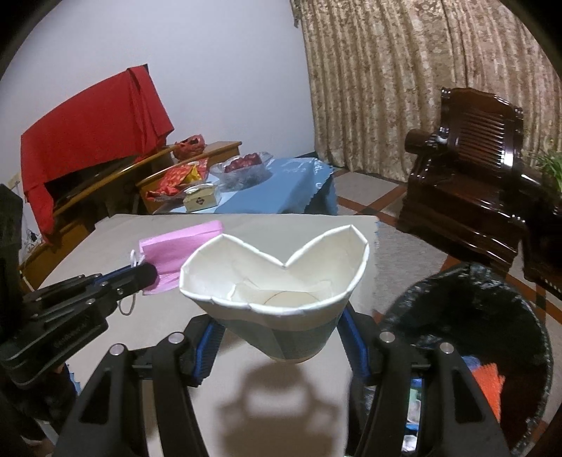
- nearer item, the mask at pixel x=176, y=250 vs the surface at x=168, y=92: mask at pixel x=176, y=250
- proximity winner the crushed white paper cup at pixel x=278, y=281 vs the surface at x=422, y=303: crushed white paper cup at pixel x=278, y=281
- the surface at x=422, y=126 camera depth (inches): 55.4
- camera-to-surface at x=371, y=130 distance (inches): 71.9
- the surface at x=366, y=391 compared to the surface at x=384, y=103, nearer: surface at x=366, y=391
- depth of the surface at x=169, y=404 (inches): 1.7
- Euclidean the mask at pixel x=176, y=250–the crushed white paper cup at pixel x=278, y=281 (inches): 3.6
